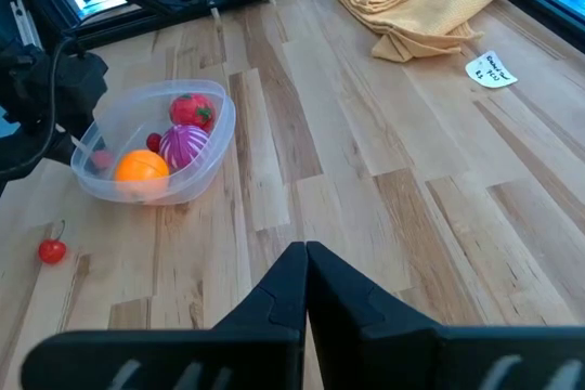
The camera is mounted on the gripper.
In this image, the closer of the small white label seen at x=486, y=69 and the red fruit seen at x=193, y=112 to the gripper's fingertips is the red fruit.
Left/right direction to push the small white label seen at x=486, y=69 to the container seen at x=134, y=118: left.
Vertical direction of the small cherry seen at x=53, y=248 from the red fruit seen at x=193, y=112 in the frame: down
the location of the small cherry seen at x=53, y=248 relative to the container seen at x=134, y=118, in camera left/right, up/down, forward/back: 0.048 m to the left, 0.151 m down and 0.089 m back
